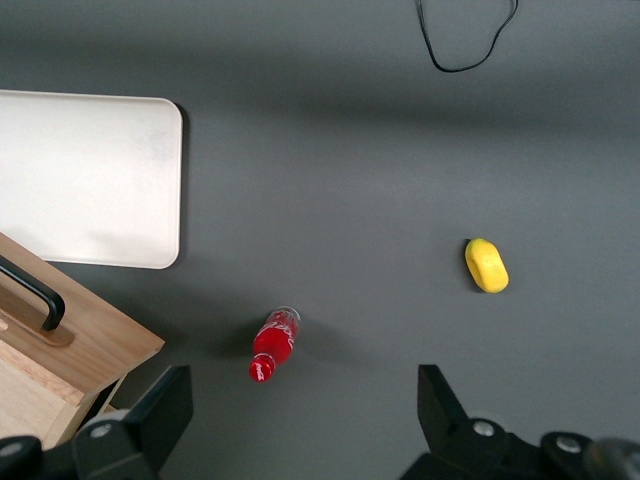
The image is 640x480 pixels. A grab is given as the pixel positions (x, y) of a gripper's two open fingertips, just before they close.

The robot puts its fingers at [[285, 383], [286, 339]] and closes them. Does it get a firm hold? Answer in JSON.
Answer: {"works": false, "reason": "slips"}

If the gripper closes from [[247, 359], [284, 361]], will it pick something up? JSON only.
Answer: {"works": true}

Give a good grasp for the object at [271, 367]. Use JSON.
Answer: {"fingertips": [[247, 352], [283, 369]]}

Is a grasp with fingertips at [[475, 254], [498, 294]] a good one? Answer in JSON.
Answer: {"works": false, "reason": "finger_hits_object"}

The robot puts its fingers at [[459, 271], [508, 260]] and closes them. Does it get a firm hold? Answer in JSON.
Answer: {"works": true}

